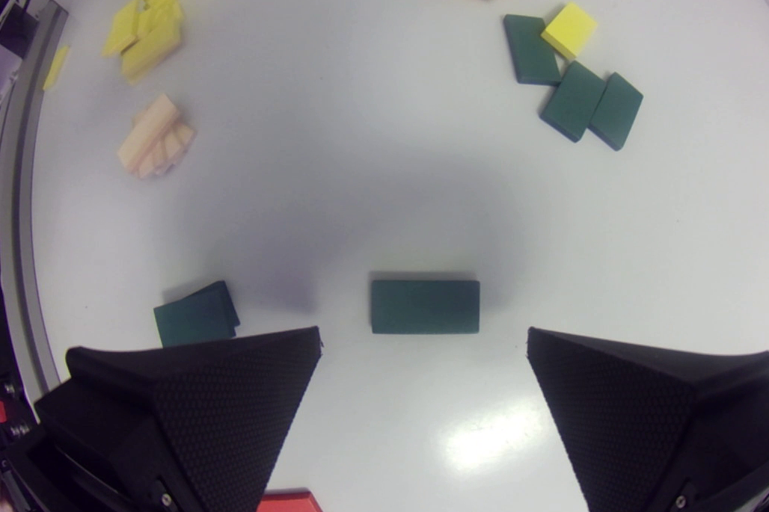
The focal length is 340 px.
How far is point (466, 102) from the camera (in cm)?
14.3
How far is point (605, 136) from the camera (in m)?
0.142
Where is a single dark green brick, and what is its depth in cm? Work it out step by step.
Position in the image: (425, 306)
Edge pixels: (371, 307), (479, 307)
Apparent span = 479 − 371 = 108 px
True span ≈ 4.2 cm
Depth = focal length × true span ÷ apparent span = 340 × 4.2 ÷ 108 = 13.2 cm
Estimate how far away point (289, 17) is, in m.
0.141
